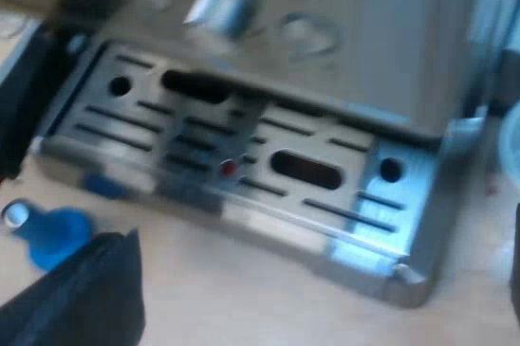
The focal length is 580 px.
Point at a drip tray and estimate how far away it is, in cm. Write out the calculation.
Pixel: (313, 175)
Edge pixels: (57, 100), (443, 237)
Size in the image = sqrt((443 - 57)^2 + (237 - 100)^2) = 410 px
Real size: about 31.6 cm
Depth = focal length * real size / size in the image = 580 * 31.6 / 410 = 44.7 cm
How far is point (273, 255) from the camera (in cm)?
44.3
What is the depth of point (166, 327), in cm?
42.9
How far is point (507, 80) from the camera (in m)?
0.43
